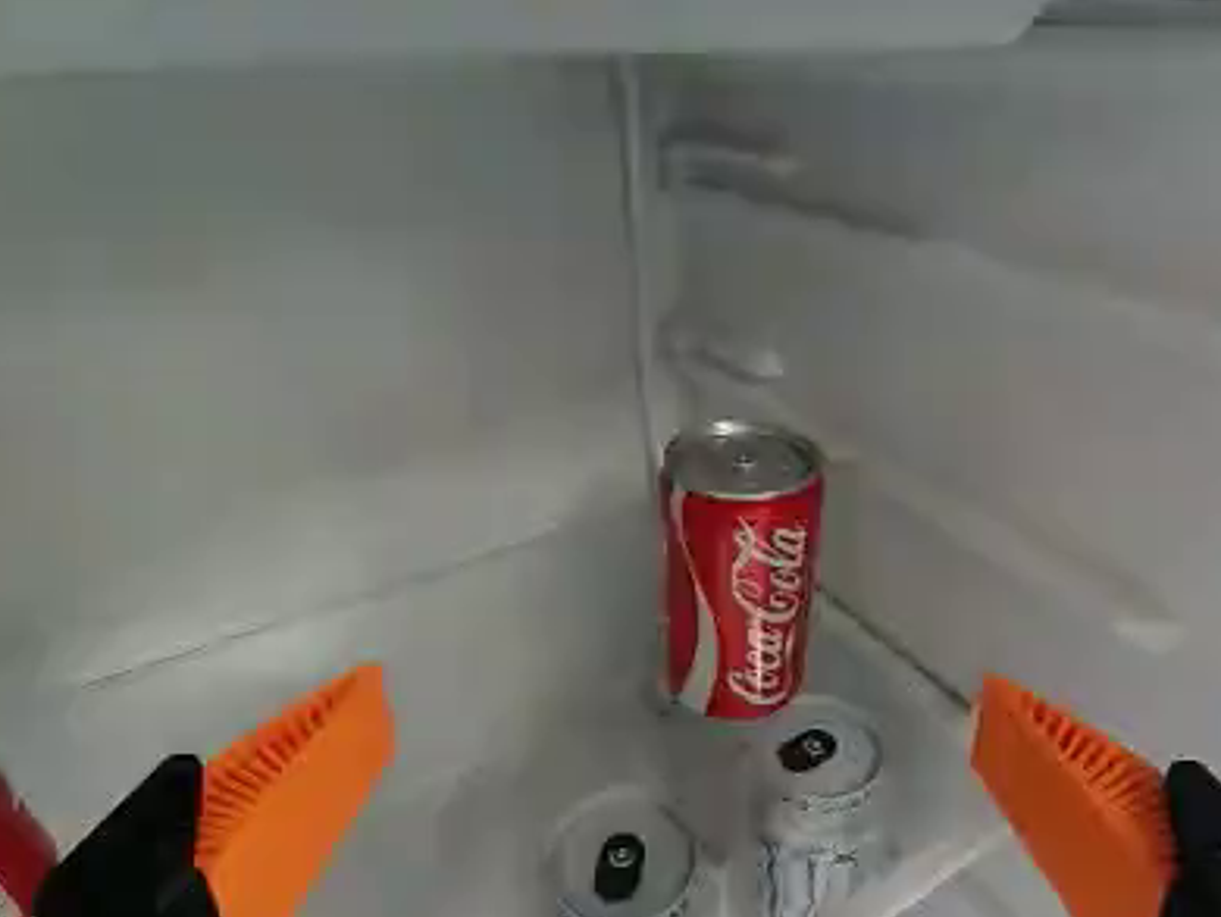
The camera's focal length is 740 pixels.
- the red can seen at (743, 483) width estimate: 0.050 m
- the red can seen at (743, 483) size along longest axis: 0.111 m
